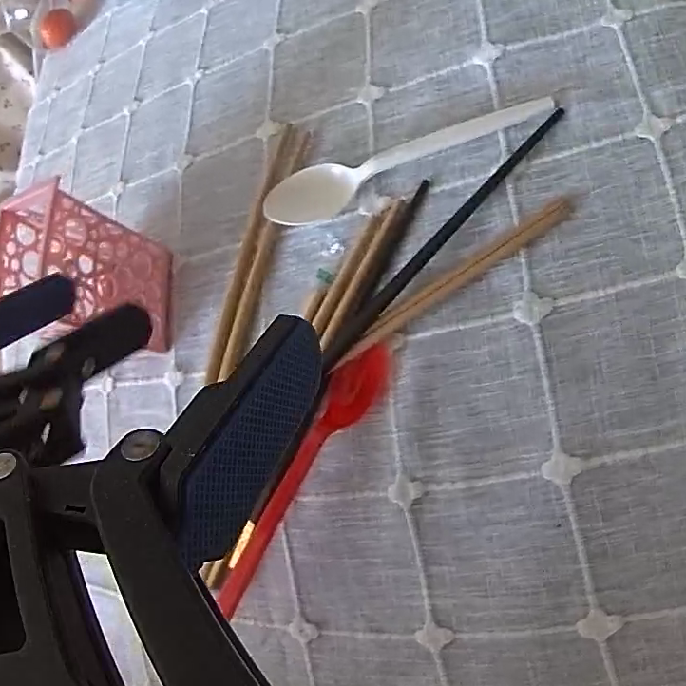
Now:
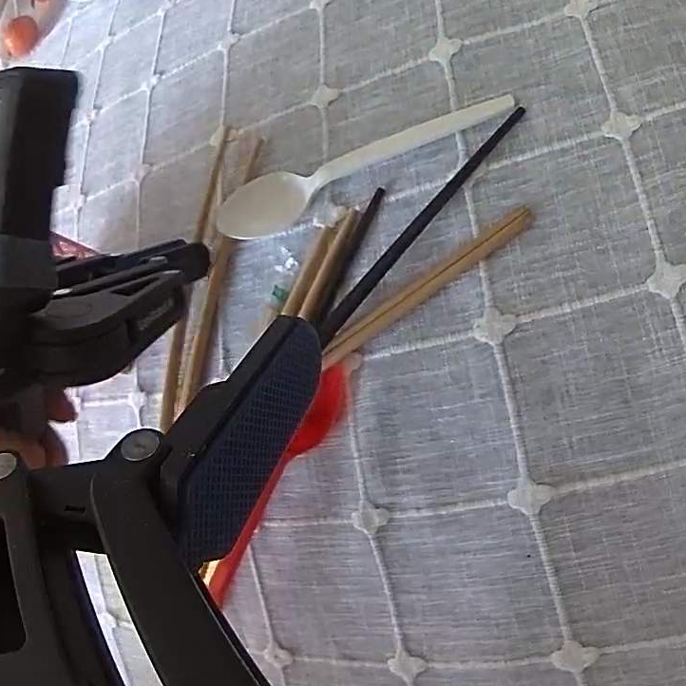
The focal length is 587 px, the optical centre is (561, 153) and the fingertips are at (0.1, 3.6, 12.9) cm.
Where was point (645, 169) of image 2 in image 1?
[675, 167]
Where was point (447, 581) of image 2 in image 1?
[477, 552]
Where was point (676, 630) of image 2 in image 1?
out of view
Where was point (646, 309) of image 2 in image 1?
[674, 293]
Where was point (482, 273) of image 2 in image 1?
[522, 259]
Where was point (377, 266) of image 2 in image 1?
[421, 252]
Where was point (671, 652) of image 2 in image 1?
out of view
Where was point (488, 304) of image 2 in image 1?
[527, 288]
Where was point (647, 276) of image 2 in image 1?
[676, 264]
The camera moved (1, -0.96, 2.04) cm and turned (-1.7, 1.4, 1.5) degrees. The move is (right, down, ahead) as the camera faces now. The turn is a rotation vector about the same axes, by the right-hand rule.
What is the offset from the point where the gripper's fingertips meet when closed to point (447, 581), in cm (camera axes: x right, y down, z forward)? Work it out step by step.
Same point in image 1: (477, 552)
Lens distortion: too large to triangulate
Depth ≈ 18.3 cm
Right of the camera ≈ -4.5 cm
Down from the camera ≈ 16.9 cm
From the fingertips = (right, down, depth) − fingertips = (-4.5, 16.9, 18.3) − (0.1, 3.6, 12.9) = (-4.6, 13.3, 5.4) cm
Would the fingertips close on that exact spot? no
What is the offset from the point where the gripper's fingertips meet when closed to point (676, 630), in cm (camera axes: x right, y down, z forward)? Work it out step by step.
Same point in image 1: out of view, so can't triangulate
Depth ≈ 15.7 cm
Right of the camera ≈ 4.2 cm
Down from the camera ≈ 17.3 cm
From the fingertips = (right, down, depth) − fingertips = (4.2, 17.3, 15.7) − (0.1, 3.6, 12.9) = (4.1, 13.7, 2.8) cm
Would the fingertips close on that exact spot? no
